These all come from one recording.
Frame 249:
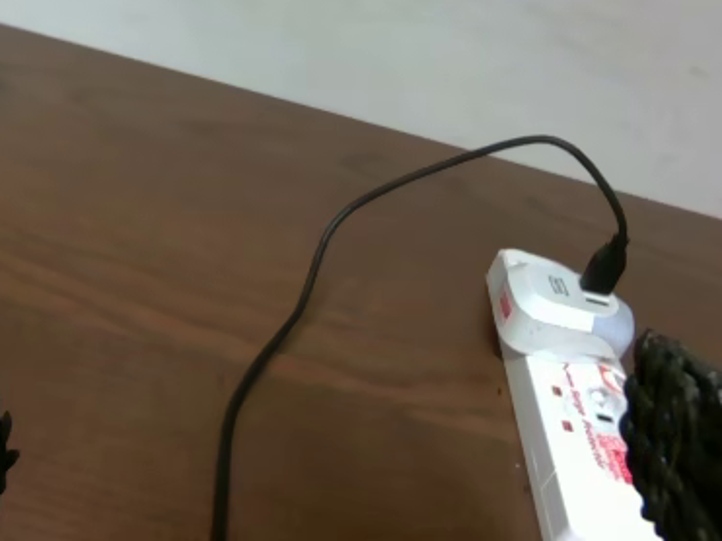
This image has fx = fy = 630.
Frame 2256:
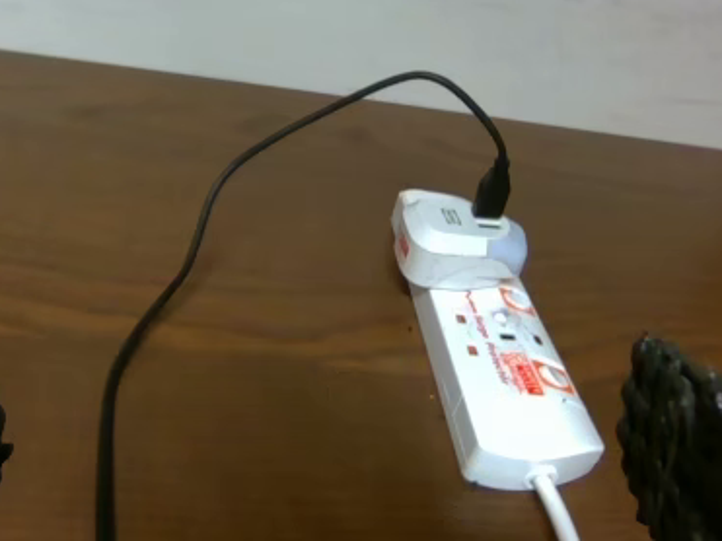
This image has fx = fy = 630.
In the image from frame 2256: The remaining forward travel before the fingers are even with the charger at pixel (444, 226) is 0.23 metres.
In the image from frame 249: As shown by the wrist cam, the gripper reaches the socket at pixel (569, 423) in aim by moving down.
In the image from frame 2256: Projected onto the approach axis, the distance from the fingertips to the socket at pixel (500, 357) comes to 0.18 metres.
